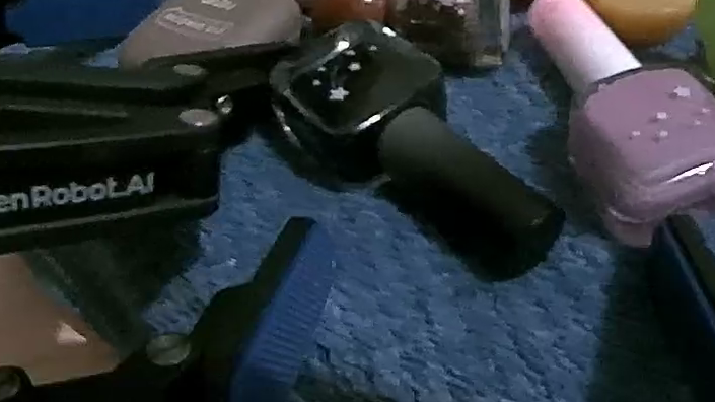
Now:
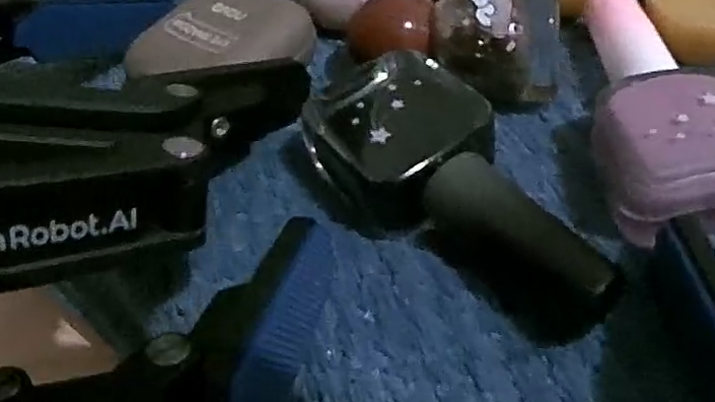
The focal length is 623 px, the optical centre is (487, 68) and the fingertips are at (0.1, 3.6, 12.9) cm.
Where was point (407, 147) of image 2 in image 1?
[363, 104]
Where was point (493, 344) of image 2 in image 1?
[443, 282]
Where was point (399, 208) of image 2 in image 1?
[359, 164]
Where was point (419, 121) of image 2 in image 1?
[374, 80]
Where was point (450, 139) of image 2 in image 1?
[402, 94]
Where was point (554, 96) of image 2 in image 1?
[503, 61]
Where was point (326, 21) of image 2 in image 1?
[302, 2]
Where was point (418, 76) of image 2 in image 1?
[374, 42]
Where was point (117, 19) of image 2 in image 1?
[102, 7]
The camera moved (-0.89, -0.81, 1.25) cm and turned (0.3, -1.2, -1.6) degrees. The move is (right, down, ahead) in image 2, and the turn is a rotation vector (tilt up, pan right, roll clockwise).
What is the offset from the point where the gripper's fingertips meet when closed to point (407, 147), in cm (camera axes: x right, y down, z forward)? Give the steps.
Match in image 1: (363, 104)
Lens distortion: small
With the camera's turn undone = (363, 104) rotated by (-0.3, 1.2, 1.6) degrees = (375, 104)
Parallax in y = 104 − 147 = -43 px
Pixels from centre = 104 − 68 = 36 px
Depth = (focal length × move down − pixels from centre × move ahead) / parallax = (623 × (-0.81) − 36 × 1.25) / (-43) = (-504.63 − 45) / (-43) = -549.63 / (-43) = 12.8 cm
Right of the camera = (x − centre x) × depth / focal length = (407 − 487) × 12.8 / 623 = -1.6 cm
Down from the camera = (y − centre y) × depth / focal length = (147 − 68) × 12.8 / 623 = 1.6 cm
Offset = (right, down, depth) − fingertips = (-1.6, 1.6, 12.8) − (0.1, 3.6, 12.9) = (-1.7, -2.0, -0.1) cm
Would the fingertips close on that exact spot? no
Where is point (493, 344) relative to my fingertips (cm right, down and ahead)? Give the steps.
Match in image 1: (443, 282)
Lens distortion: too large to triangulate
Depth ≈ 11.1 cm
Right of the camera ≈ 0.1 cm
Down from the camera ≈ 5.3 cm
Offset = (right, down, depth) − fingertips = (0.1, 5.3, 11.1) − (0.1, 3.6, 12.9) = (0.0, 1.7, -1.8) cm
Would the fingertips close on that exact spot? maybe
